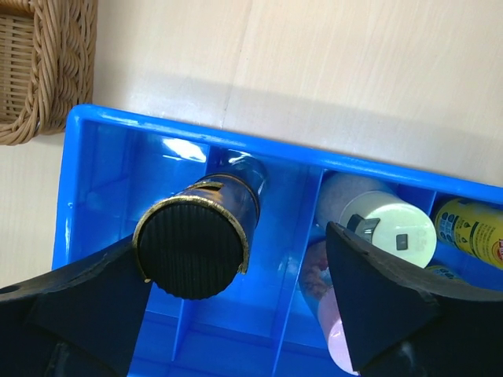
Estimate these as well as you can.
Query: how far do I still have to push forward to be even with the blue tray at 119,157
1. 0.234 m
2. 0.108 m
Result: 2
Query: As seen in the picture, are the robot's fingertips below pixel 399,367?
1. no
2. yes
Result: 1
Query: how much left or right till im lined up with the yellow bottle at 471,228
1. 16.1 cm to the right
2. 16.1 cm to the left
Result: 1
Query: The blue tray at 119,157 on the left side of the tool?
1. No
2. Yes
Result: 2
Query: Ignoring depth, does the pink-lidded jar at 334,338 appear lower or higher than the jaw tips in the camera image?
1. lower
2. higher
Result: 1
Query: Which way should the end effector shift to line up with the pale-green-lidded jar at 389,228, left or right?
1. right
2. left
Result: 1
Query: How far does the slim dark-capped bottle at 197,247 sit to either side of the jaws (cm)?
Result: 1.4 cm to the left.
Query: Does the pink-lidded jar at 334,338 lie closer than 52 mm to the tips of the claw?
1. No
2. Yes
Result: 1
